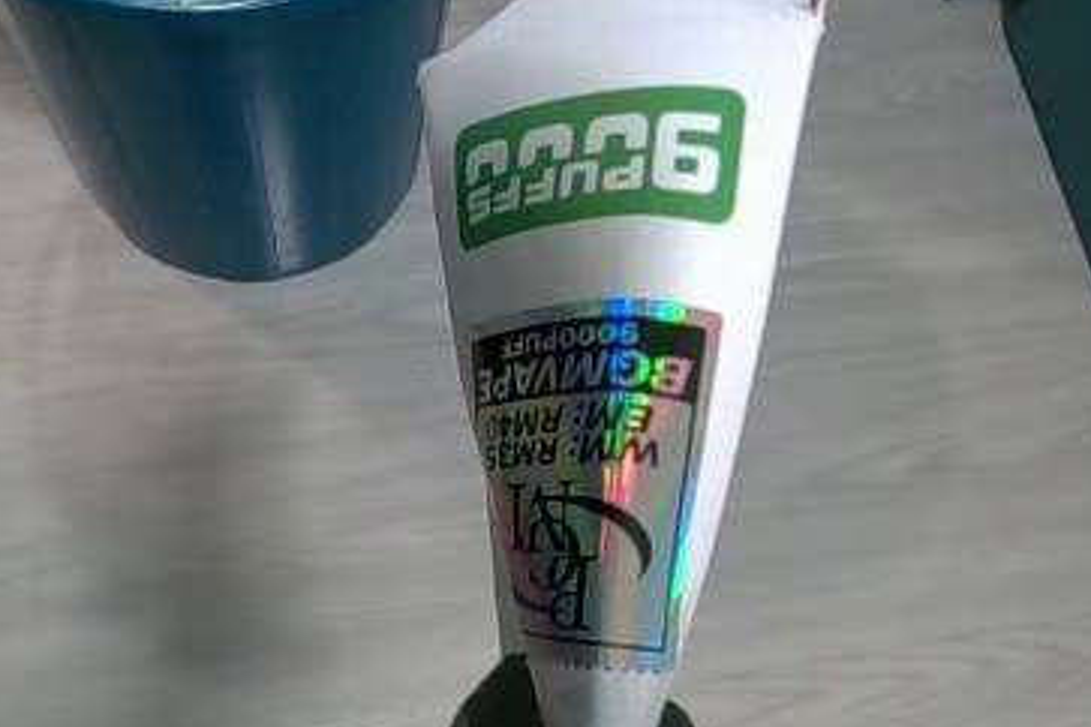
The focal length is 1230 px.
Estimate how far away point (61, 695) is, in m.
0.711
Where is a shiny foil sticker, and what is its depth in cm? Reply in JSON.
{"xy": [587, 392], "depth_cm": 7.2}
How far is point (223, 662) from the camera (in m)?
0.721
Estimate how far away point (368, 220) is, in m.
0.778
